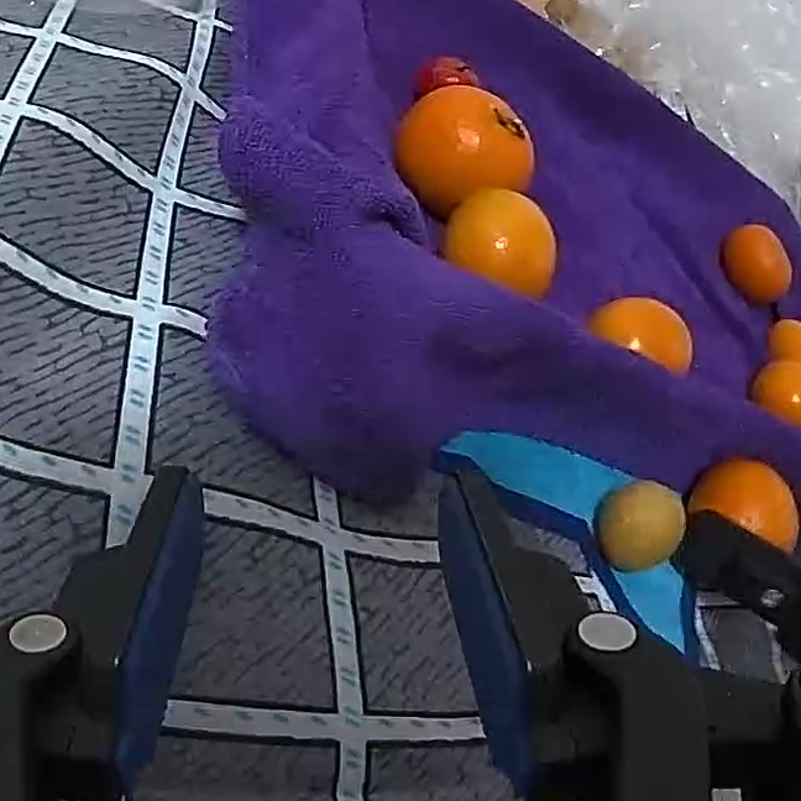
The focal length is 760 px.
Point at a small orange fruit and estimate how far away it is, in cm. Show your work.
Location: (501, 233)
Edges: (452, 214), (555, 259)
Apparent size = sqrt((555 - 452)^2 + (259 - 214)^2) = 112 px
Actual size: about 3.1 cm
Depth = focal length * actual size / apparent size = 760 * 3.1 / 112 = 21.0 cm
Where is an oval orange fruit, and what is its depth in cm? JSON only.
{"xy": [644, 326], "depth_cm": 20.8}
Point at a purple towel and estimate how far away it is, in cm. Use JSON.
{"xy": [356, 350], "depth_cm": 14.3}
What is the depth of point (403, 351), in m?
0.143
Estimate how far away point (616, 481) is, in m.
0.202
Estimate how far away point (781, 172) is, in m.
0.490
